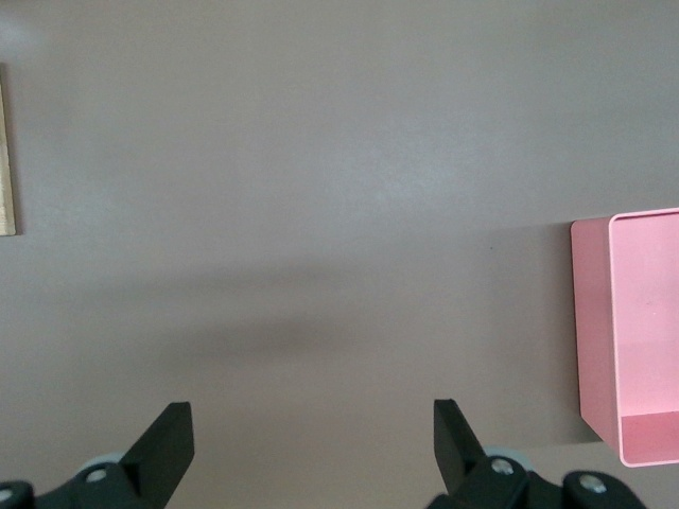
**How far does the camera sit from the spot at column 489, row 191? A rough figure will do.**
0.58 m

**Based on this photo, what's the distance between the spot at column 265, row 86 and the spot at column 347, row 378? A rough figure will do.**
0.43 m

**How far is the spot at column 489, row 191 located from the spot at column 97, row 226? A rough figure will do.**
0.56 m

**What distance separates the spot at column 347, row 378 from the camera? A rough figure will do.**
0.60 m

